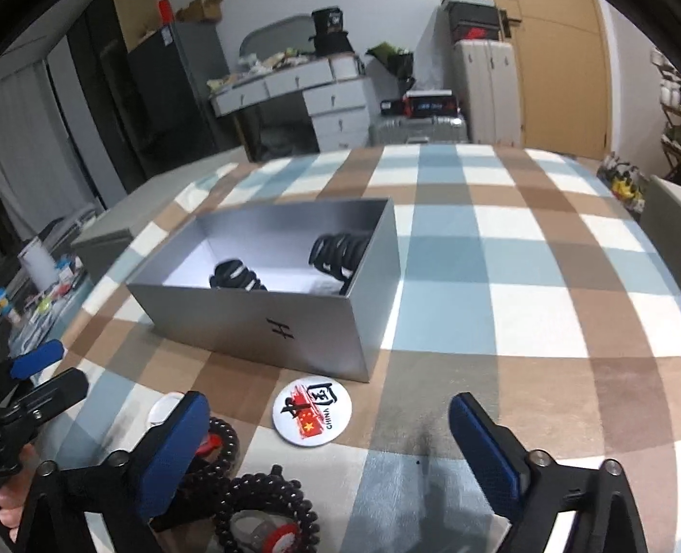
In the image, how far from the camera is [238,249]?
26.0 cm

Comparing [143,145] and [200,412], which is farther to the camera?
[143,145]

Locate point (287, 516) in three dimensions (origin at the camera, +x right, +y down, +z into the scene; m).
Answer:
(-0.023, 0.105, 0.099)

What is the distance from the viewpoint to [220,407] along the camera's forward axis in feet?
0.525

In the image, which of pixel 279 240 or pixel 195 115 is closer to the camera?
pixel 279 240

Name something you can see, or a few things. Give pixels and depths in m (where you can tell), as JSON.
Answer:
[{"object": "grey box", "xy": [275, 312], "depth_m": 0.139}, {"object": "black coil bracelet", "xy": [265, 524]}]

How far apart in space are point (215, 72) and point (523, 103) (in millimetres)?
2117

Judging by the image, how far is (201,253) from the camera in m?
0.259

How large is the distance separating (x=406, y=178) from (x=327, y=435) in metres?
0.333

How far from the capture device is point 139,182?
2183mm

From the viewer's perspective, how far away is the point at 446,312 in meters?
0.184

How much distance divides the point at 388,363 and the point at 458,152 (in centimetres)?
40.9

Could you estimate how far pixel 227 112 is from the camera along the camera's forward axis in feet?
5.292

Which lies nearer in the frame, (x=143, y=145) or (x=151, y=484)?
(x=151, y=484)

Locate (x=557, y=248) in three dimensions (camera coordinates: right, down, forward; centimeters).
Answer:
(18.9, -3.0, 20.9)

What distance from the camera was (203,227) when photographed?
0.256m

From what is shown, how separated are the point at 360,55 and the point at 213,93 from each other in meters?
0.970

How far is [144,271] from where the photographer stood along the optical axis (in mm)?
199
